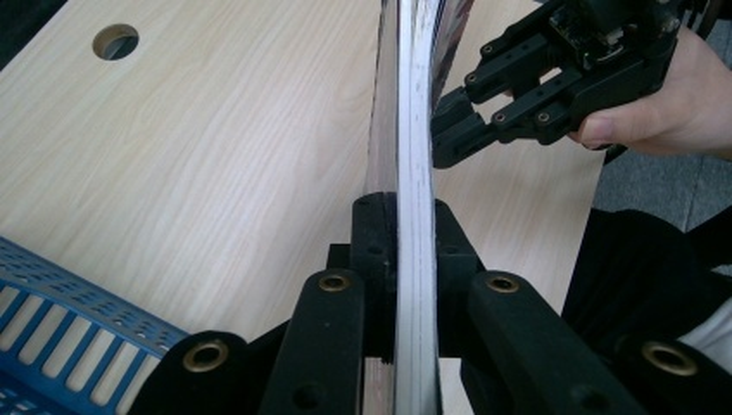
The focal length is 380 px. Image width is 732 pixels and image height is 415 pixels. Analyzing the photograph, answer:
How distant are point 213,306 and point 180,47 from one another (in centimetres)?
27.9

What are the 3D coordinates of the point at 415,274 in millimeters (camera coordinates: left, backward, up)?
(-9, -71, -12)

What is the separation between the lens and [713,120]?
210 millimetres

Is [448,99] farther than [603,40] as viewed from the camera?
Yes

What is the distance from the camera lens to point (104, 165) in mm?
358

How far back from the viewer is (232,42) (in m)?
0.404

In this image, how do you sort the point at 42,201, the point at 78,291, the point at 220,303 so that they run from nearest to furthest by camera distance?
1. the point at 78,291
2. the point at 220,303
3. the point at 42,201

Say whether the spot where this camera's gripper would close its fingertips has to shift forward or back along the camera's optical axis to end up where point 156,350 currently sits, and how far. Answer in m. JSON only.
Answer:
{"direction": "forward", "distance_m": 0.113}

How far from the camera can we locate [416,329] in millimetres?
67

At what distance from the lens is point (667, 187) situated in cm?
107.6

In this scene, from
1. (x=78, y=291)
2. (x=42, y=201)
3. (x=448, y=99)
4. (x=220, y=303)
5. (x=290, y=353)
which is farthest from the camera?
(x=42, y=201)

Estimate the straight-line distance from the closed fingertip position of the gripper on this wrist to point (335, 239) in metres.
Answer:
0.226

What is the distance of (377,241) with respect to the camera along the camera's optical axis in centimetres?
8.7

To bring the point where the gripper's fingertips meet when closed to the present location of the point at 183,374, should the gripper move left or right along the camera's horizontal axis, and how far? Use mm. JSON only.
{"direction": "left", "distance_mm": 37}

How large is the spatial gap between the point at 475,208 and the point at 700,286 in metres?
0.236

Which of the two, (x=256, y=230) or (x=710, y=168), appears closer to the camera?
(x=256, y=230)

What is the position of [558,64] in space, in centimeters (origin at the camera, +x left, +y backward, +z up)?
(-11.5, -22.2, 8.5)

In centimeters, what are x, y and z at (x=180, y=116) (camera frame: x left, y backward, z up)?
(18.6, -37.5, 9.1)

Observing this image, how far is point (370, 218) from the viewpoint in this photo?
0.099 metres

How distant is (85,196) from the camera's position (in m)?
0.348

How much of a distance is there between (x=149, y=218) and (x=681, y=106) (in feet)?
1.308

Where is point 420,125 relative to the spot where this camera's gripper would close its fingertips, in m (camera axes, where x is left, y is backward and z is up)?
(-0.002, 0.034, 0.025)

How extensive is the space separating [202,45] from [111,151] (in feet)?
0.476

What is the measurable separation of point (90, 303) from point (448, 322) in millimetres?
274

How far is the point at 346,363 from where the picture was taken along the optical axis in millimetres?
54

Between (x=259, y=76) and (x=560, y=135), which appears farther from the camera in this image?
(x=259, y=76)

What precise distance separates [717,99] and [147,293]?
0.420m
